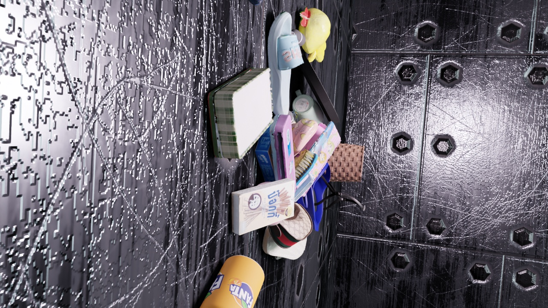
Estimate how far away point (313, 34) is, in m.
1.14
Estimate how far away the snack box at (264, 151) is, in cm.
92.1
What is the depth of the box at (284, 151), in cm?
87.8
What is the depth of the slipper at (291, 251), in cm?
107.9
